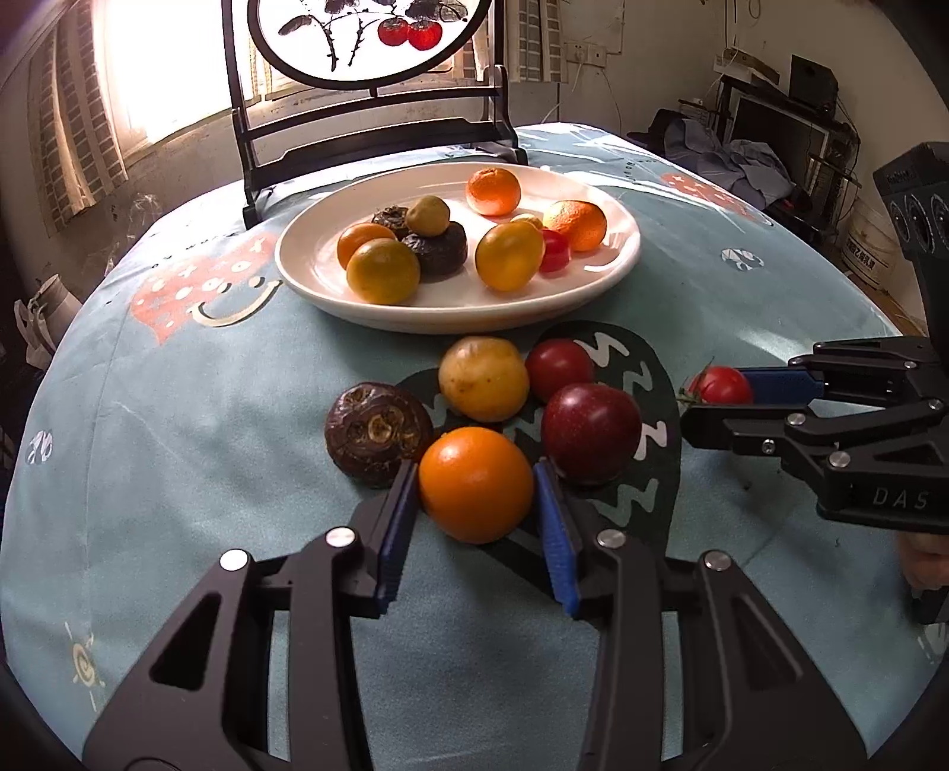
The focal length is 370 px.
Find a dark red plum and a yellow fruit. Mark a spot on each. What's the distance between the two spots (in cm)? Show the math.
Dark red plum: pixel (591, 430), depth ≈ 11.9 cm
Yellow fruit: pixel (484, 376), depth ≈ 13.8 cm
Gap across the image ≈ 4.0 cm
Depth gap = 13.8 − 11.9 = 1.9 cm
Distance = √(gap across the image² + depth gap²) = √(4.0² + 1.9²) = 4.4 cm
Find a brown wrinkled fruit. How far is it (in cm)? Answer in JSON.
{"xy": [377, 430], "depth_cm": 13.2}
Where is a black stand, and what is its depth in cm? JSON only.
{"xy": [370, 142], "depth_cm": 38.3}
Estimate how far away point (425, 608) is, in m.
0.105
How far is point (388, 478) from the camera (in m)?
0.128
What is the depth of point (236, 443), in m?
0.144
